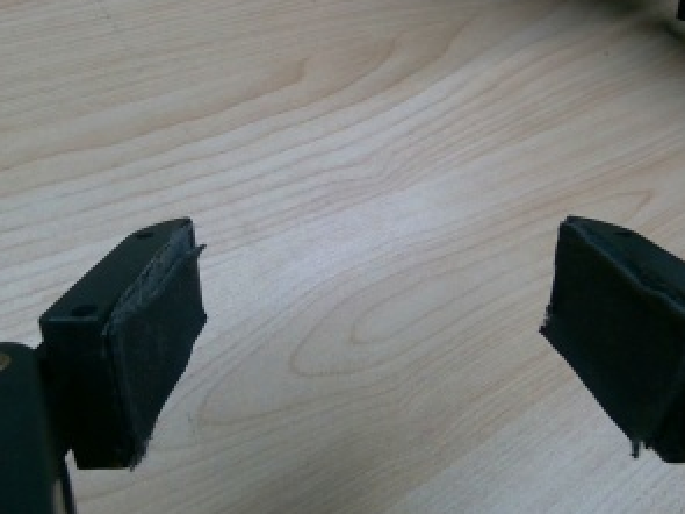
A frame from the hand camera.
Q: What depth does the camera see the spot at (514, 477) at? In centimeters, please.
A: 14.6 cm
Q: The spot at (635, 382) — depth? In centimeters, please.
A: 8.2 cm
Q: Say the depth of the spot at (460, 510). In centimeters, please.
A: 13.9 cm
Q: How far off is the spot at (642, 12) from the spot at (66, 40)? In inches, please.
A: 12.6 in
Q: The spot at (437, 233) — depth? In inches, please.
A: 7.5 in
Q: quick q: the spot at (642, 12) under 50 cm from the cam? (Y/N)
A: Y
